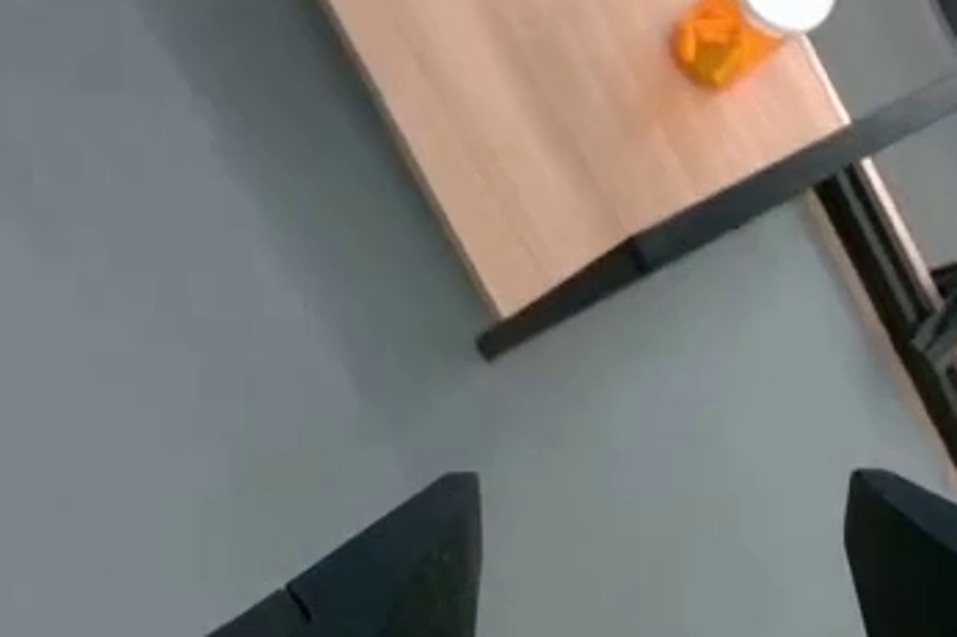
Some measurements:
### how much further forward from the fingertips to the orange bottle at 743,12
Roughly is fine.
27 cm

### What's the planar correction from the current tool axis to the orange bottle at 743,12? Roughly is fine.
4 cm right, 6 cm up

